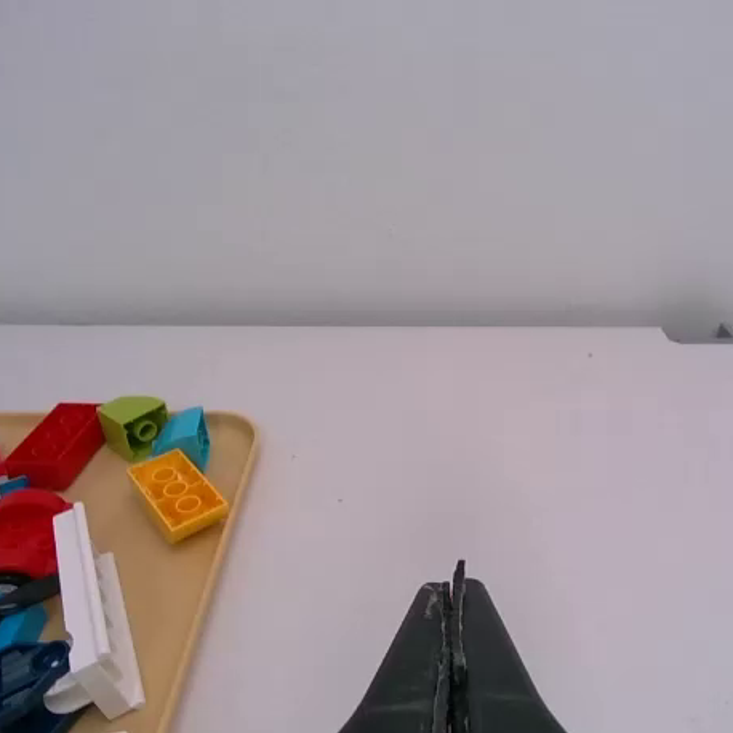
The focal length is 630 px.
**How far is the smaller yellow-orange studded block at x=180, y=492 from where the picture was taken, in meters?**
0.350 meters

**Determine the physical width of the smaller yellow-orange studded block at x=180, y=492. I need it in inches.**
1.4 inches

